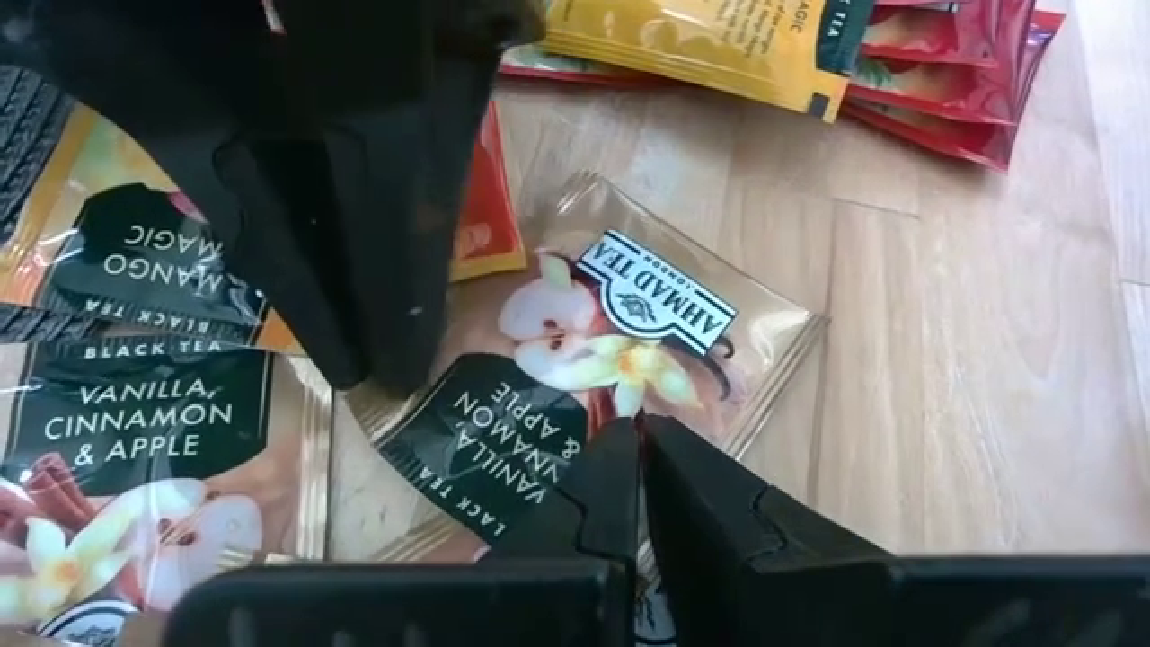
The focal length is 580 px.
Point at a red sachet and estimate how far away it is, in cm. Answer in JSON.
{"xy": [980, 142], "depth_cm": 14.3}
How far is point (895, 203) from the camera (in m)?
0.148
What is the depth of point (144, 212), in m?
0.142
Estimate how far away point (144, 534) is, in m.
0.118
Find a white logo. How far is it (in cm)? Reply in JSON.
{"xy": [660, 306], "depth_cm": 14.1}
